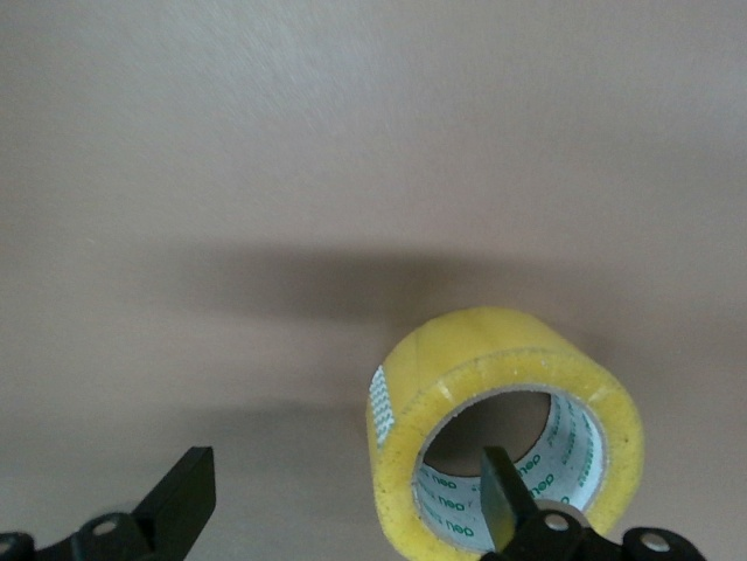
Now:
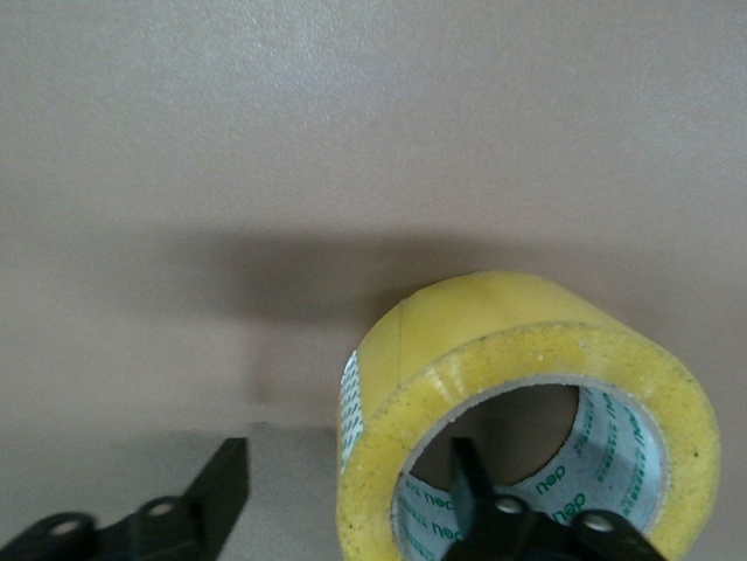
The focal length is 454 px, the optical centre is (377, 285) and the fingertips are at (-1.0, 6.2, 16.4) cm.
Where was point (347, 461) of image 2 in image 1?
[382, 444]
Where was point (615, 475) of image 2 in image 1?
[575, 458]
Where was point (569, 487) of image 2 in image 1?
[542, 470]
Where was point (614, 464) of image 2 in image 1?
[574, 451]
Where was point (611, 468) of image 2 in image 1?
[572, 453]
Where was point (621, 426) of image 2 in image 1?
[578, 421]
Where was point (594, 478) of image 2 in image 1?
[560, 462]
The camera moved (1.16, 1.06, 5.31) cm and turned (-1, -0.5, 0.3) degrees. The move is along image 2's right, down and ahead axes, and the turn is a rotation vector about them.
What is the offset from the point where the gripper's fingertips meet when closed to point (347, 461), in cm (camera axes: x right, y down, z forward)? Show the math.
Same point in image 1: (382, 444)
Lens distortion: small
Corrected for the turn = (382, 444) rotated by (1, 0.5, -0.3) degrees = (387, 435)
Shift in x = 387 - 347 = 40 px
Pixels from centre = 387 - 377 = 10 px
Depth = (focal length * move right - pixels from centre * move ahead) / shift = (454 * 1.16 - 10 * 5.31) / 40 = (526.64 - 53.1) / 40 = 473.54 / 40 = 11.8 cm
Right of the camera = (x - centre x) * depth / focal length = (347 - 377) * 11.8 / 454 = -0.8 cm
Down from the camera = (y - centre y) * depth / focal length = (461 - 285) * 11.8 / 454 = 4.6 cm
Offset = (right, down, depth) - fingertips = (-0.8, 4.6, 11.8) - (-1.0, 6.2, 16.4) = (0.2, -1.6, -4.6) cm
If I closed now, would that point be between the fingertips? no
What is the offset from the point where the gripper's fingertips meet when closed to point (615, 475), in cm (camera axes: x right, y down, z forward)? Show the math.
Same point in image 1: (575, 458)
Lens distortion: small
Corrected for the turn = (575, 458) rotated by (1, 0.5, -0.3) degrees = (579, 449)
Shift in x = 579 - 615 = -36 px
Pixels from centre = 579 - 377 = 202 px
Depth = (focal length * move right - pixels from centre * move ahead) / shift = (454 * 1.16 - 202 * 5.31) / (-36) = (526.64 - 1072.62) / (-36) = -545.98 / (-36) = 15.2 cm
Right of the camera = (x - centre x) * depth / focal length = (615 - 377) * 15.2 / 454 = 8.0 cm
Down from the camera = (y - centre y) * depth / focal length = (475 - 285) * 15.2 / 454 = 6.4 cm
Offset = (right, down, depth) - fingertips = (8.0, 6.4, 15.2) - (-1.0, 6.2, 16.4) = (9.0, 0.2, -1.2) cm
If I closed now, would that point be between the fingertips? no
